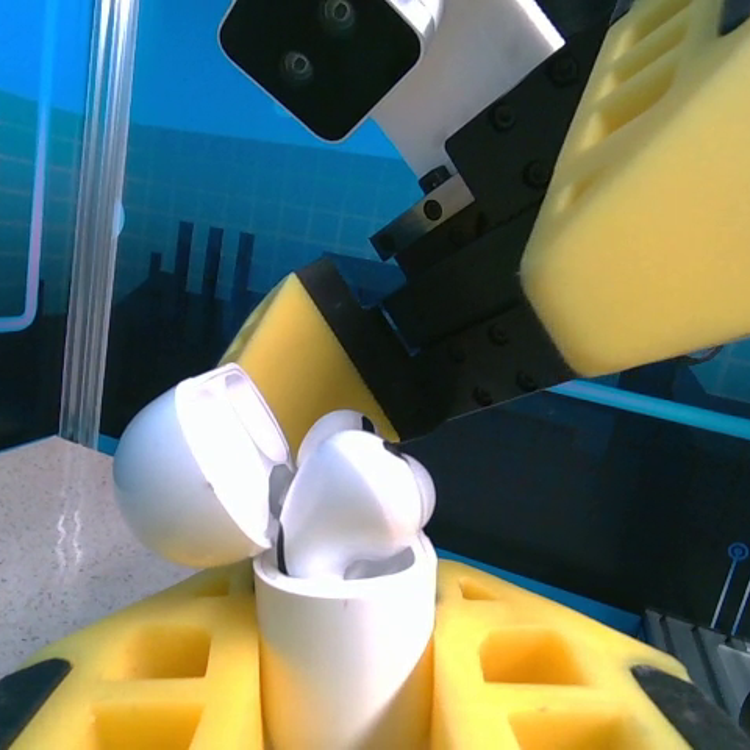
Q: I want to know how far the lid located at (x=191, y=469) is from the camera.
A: Approx. 69 millimetres
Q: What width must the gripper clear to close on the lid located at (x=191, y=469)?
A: Approx. 22 millimetres
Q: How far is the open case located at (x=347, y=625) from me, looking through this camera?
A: Approx. 62 millimetres
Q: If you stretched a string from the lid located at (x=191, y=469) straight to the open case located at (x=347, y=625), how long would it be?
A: Approx. 24 millimetres
